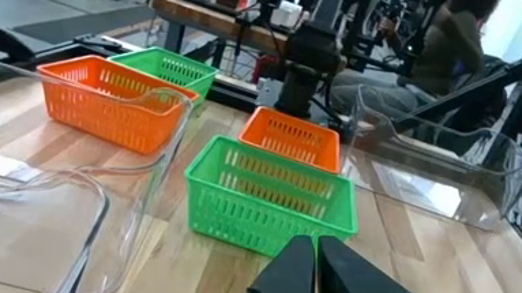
From the look of it, the green basket at column 280, row 209 is 37.4 cm from the camera.
The lateral offset of the green basket at column 280, row 209 from the gripper fingertips is 1.2 cm to the left.
